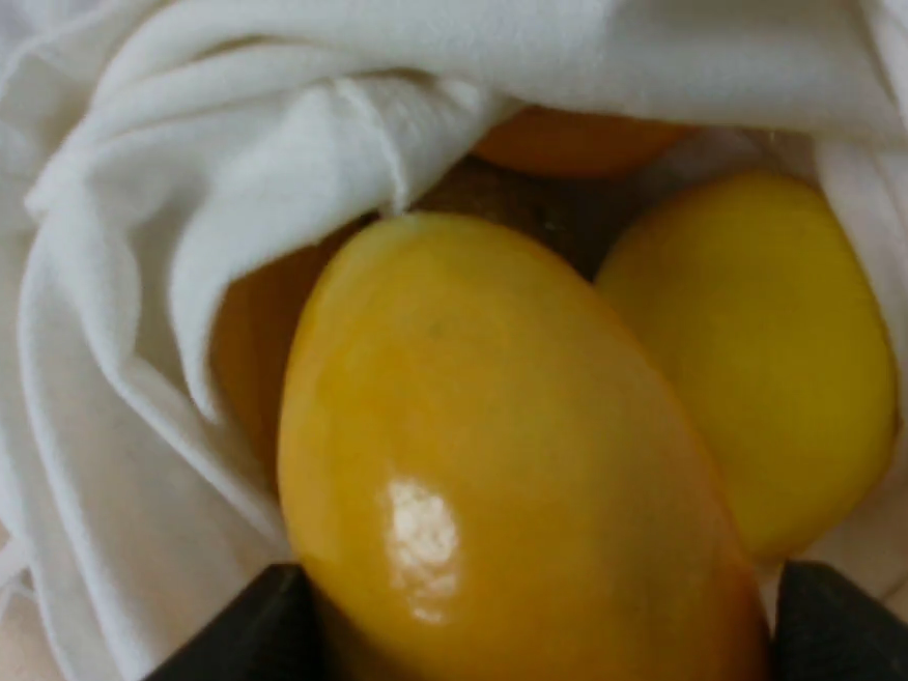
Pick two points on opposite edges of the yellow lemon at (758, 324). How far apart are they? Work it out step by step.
Real size: about 6.4 cm
Endpoints: (682, 194), (860, 499)
Size in the image = sqrt((860 - 682)^2 + (499 - 194)^2) = 353 px
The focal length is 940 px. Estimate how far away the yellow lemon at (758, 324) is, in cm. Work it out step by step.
Depth = focal length * real size / size in the image = 940 * 6.4 / 353 = 17.0 cm
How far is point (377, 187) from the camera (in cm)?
14.2
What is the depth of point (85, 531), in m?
0.158
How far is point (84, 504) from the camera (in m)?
0.158
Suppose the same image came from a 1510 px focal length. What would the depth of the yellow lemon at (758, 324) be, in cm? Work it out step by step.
Depth = focal length * real size / size in the image = 1510 * 6.4 / 353 = 27.4 cm
